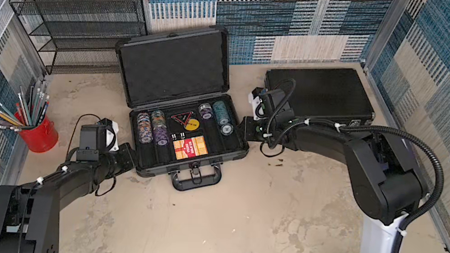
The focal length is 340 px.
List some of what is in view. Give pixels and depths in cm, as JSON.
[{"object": "red pencil cup", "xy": [45, 134], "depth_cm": 96.6}, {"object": "black wire mesh shelf", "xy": [55, 4], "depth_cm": 106.2}, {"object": "bundle of coloured pencils", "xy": [30, 110], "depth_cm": 98.1}]
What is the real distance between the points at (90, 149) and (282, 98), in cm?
45.8
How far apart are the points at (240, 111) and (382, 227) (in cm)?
57.7
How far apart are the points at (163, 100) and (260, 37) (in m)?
0.411
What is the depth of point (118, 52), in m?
0.948
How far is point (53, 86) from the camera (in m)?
1.197
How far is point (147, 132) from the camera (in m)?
1.006
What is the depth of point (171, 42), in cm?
95.9
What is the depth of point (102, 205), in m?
0.912
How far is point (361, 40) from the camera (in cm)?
120.0
